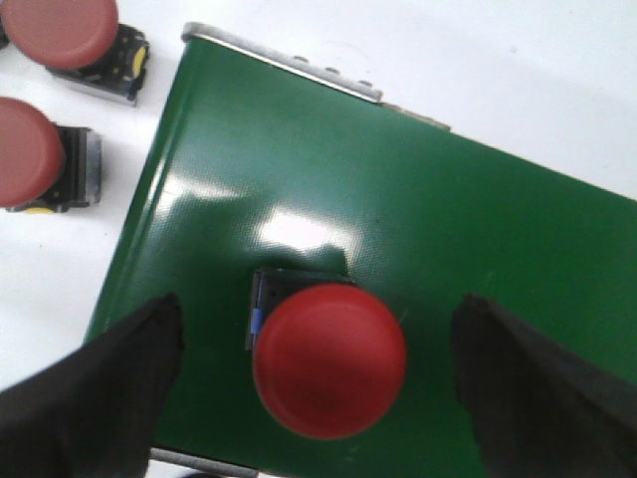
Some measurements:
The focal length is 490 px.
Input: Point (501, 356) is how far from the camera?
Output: 9.7 cm
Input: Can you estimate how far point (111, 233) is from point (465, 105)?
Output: 20.1 cm
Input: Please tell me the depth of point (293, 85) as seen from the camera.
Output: 19.0 cm
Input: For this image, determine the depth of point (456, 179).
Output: 20.2 cm
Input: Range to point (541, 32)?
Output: 28.2 cm
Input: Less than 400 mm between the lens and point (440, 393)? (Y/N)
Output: Y
